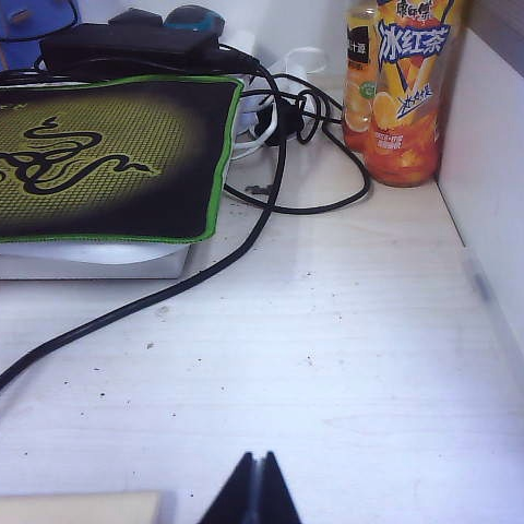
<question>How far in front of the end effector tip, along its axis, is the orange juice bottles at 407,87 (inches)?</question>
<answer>13.4 inches</answer>
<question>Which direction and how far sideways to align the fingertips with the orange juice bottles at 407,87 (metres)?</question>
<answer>0.082 metres right</answer>
